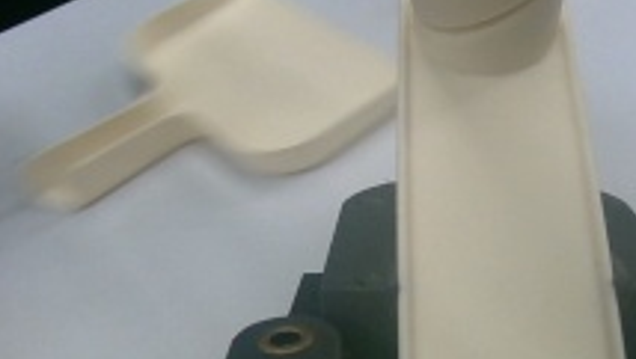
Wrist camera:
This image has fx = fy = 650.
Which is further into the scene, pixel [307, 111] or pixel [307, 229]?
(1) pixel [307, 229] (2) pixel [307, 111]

2

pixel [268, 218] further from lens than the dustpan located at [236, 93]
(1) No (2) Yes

1

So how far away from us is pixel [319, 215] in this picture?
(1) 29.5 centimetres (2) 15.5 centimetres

1

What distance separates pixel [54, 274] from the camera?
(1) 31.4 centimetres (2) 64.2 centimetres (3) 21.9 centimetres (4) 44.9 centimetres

1

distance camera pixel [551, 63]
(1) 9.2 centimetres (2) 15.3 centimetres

1

